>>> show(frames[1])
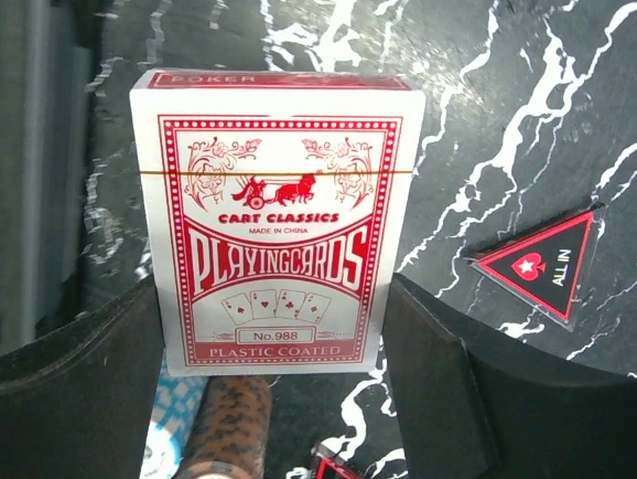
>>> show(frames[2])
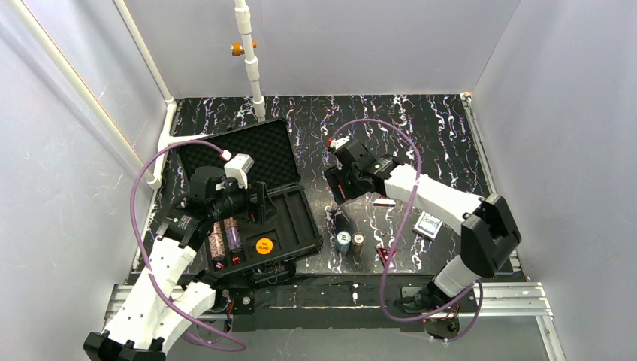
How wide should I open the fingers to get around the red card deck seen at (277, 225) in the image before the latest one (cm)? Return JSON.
{"estimate_cm": 6.4}
